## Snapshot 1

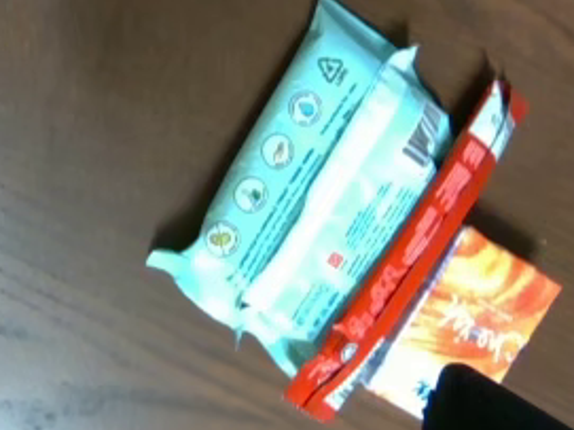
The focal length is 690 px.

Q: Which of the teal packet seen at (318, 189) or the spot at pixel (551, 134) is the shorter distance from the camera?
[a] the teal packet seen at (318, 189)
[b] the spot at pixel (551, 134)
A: [a] the teal packet seen at (318, 189)
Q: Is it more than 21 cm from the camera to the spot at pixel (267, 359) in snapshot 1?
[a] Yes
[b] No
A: [a] Yes
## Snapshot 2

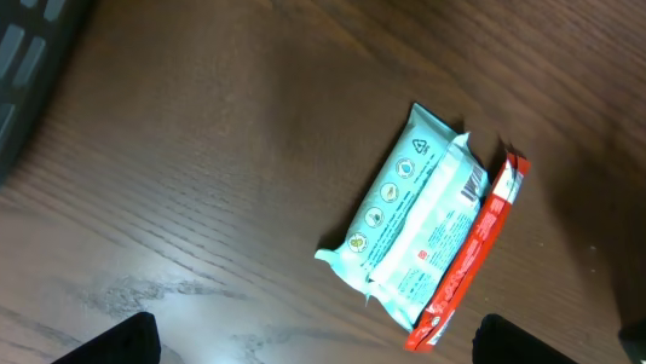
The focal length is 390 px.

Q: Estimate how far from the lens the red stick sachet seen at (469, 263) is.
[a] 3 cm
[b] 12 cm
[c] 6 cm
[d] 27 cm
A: [d] 27 cm
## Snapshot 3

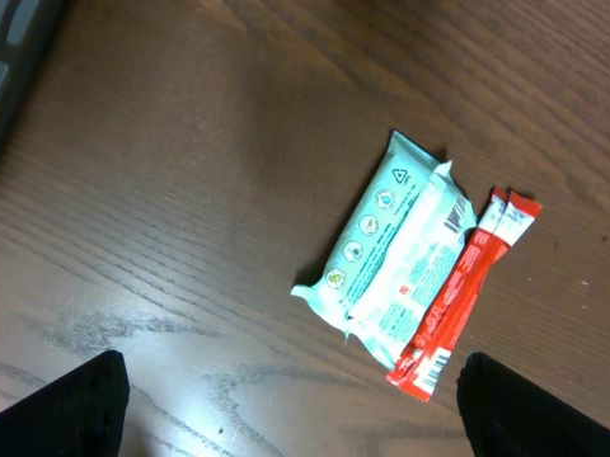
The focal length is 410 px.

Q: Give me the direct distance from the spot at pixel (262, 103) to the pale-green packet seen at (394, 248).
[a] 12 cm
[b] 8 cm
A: [a] 12 cm
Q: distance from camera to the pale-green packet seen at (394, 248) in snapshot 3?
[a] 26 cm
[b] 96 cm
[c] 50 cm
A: [a] 26 cm
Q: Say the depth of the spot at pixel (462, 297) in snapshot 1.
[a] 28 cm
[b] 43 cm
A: [a] 28 cm
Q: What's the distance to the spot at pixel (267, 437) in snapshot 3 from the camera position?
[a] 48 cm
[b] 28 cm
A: [b] 28 cm
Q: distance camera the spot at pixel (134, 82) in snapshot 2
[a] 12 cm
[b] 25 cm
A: [b] 25 cm
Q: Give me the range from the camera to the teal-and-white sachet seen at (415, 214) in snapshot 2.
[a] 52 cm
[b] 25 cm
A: [b] 25 cm
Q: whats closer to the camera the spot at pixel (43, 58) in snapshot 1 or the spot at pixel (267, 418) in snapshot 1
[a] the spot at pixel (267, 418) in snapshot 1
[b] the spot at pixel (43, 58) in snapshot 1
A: [b] the spot at pixel (43, 58) in snapshot 1
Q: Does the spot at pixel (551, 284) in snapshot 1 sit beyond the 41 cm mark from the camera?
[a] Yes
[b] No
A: [b] No
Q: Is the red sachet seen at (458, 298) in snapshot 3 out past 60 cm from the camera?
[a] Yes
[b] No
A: [b] No
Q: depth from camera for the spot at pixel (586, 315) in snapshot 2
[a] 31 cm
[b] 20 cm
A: [a] 31 cm
